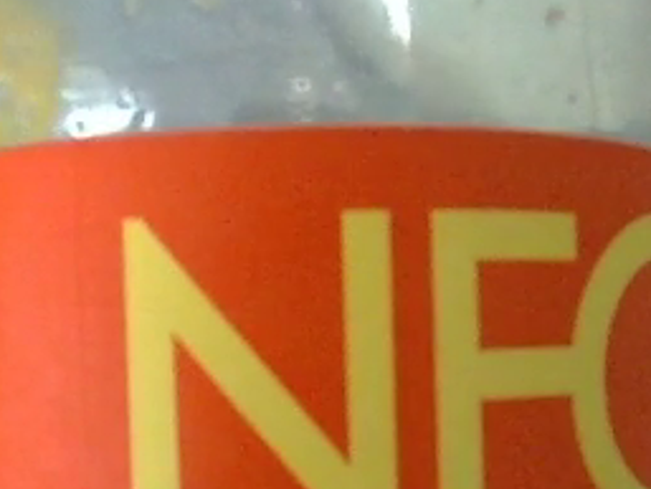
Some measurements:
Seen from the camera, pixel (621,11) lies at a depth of 6.3cm.
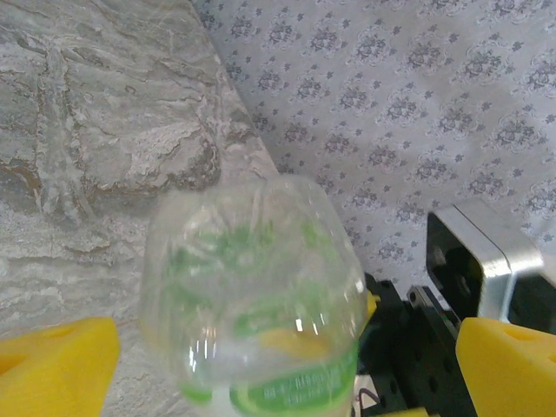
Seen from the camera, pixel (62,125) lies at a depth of 33.3cm.
